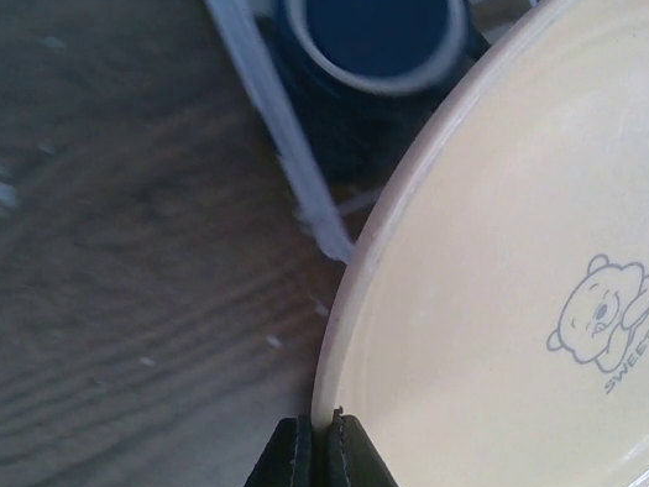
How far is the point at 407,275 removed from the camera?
99 mm

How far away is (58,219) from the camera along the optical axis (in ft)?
0.83

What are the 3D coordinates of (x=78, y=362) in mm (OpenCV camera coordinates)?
(-128, 62, 245)

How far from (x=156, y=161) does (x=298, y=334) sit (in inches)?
4.92

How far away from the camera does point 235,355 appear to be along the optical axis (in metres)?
0.27

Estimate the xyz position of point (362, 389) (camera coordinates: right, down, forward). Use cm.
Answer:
(0.8, 3.1, 10.0)

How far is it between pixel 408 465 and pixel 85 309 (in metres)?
0.20

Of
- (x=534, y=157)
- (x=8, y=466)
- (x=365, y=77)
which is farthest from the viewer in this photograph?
(x=8, y=466)

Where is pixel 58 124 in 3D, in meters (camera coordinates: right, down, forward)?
(-0.143, -0.064, 0.259)

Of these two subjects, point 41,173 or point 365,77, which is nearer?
point 365,77

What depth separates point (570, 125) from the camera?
4.13 inches

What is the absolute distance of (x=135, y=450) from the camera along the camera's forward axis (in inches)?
9.68

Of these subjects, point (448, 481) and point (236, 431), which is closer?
point (448, 481)

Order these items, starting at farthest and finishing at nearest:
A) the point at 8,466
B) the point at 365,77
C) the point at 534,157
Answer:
the point at 8,466, the point at 365,77, the point at 534,157

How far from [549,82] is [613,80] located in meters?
0.02

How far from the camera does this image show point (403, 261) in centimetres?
9.7

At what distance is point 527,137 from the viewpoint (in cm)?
10.2

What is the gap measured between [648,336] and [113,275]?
9.35 inches

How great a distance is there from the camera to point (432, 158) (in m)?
0.08

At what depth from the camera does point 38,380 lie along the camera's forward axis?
0.787 feet

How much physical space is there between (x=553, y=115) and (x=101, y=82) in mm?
245

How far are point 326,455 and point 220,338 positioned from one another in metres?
0.20

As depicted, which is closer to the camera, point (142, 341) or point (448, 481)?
point (448, 481)
